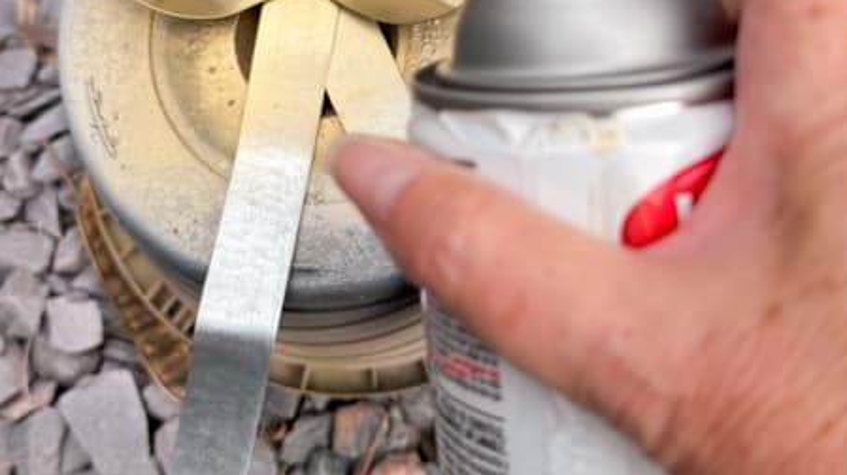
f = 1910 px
Say the depth of the gold ribbon. (in millimetres) Roughly is fine. Number only. 561
As seen in the photo, which lies farther from the camera: the ribbon tail near (251, 272) or the silver can top? ribbon tail
Is the gap between the camera and the spot at (236, 278) smaller than 1000 millimeters? yes
From where the camera sits, does the spot at (348, 383) lie nearer than the spot at (104, 134)? no
please estimate depth for the spot at (753, 370)
(in millimetres) Roughly is fine. Number only. 395
Give an estimate of the distance between the silver can top near (589, 27) and the ribbon tail near (251, 272). (in millimetres) Roughly is fine. Number only. 173
